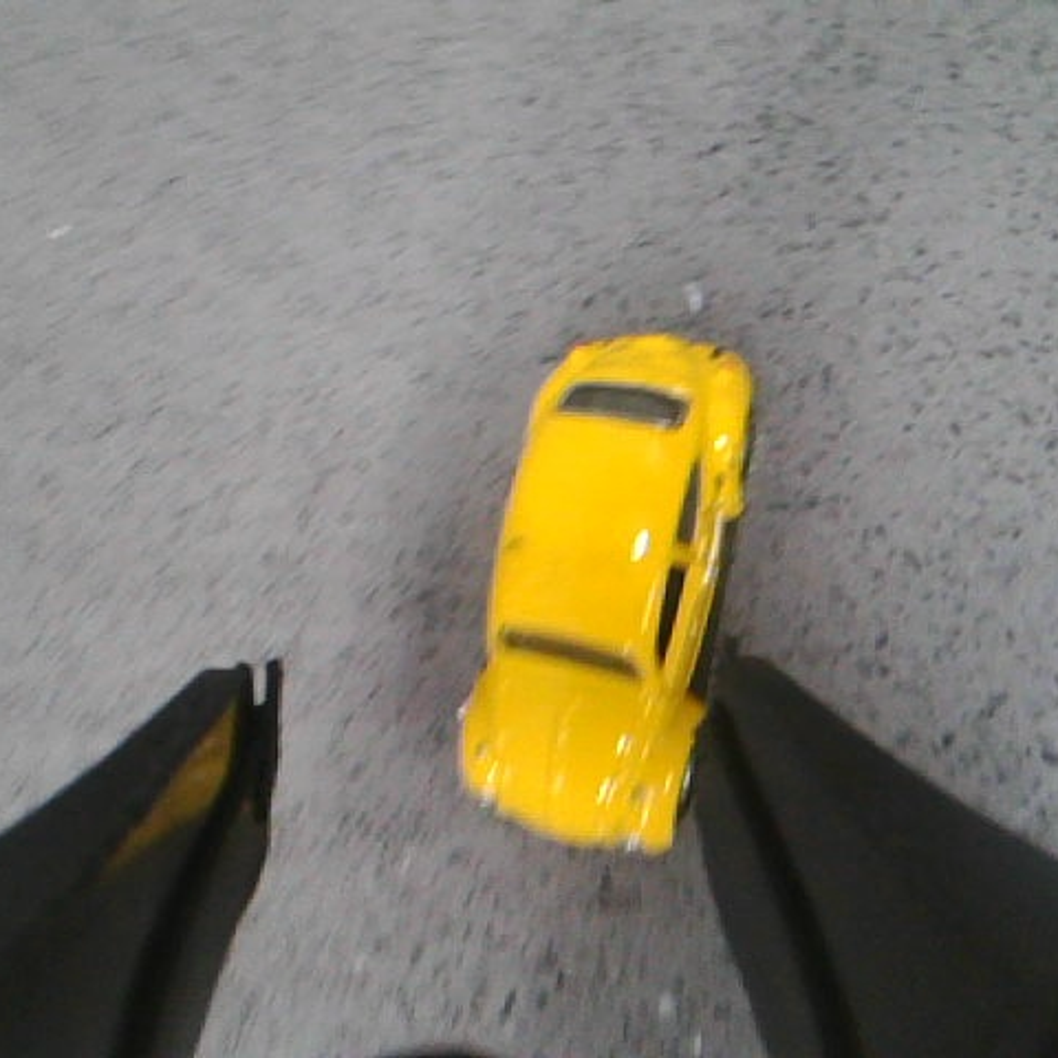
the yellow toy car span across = 1.8 inches.
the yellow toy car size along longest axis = 4.2 inches.
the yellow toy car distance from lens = 8.4 inches.
